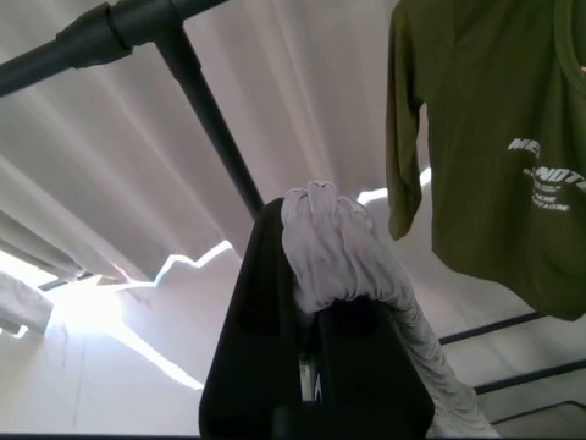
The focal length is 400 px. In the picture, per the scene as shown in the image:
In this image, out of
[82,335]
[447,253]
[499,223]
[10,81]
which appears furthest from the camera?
[82,335]

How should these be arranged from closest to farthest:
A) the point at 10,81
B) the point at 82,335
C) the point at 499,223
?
the point at 10,81, the point at 499,223, the point at 82,335

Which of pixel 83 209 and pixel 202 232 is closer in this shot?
pixel 83 209

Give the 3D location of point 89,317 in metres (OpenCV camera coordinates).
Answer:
(-0.825, 0.395, 1.532)

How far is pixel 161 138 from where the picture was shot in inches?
43.34

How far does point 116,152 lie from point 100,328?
2.535 feet

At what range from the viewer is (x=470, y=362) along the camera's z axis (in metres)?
1.136

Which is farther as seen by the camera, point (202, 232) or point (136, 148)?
point (202, 232)

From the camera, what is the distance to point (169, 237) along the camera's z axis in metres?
1.448

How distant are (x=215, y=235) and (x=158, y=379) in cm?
54.6

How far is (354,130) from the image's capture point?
1254 millimetres

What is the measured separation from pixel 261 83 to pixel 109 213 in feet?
2.183

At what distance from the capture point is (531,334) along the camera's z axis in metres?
1.133

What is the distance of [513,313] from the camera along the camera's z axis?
117.2 cm

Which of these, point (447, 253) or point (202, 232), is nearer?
point (447, 253)

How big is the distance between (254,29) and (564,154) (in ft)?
2.400

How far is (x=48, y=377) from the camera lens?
1.421 metres

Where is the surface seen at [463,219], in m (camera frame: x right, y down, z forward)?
(0.279, -0.001, 0.681)

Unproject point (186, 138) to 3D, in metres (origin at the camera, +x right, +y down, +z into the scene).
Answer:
(-0.314, -0.238, 1.139)

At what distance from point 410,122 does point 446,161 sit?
7.8cm

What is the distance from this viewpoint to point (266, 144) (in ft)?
4.064

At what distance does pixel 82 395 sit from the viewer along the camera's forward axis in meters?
1.348

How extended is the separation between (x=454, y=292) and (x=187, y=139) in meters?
0.930
